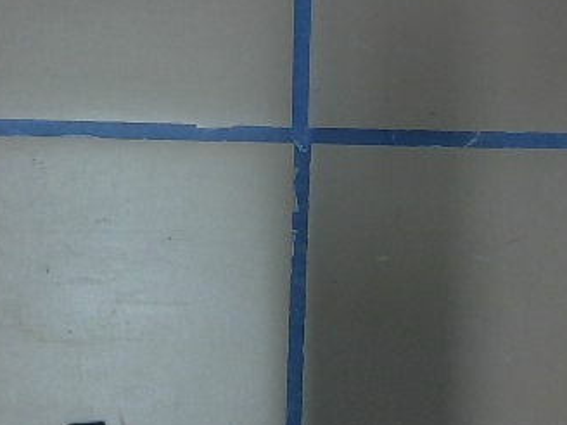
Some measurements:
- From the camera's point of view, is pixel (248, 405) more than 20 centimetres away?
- yes
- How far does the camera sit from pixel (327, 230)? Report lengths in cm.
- 48.9 centimetres
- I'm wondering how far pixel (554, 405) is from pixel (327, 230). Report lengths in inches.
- 7.1 inches
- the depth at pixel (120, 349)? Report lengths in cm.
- 49.9 centimetres
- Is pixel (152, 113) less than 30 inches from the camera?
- yes
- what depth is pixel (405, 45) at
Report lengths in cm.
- 47.2 centimetres
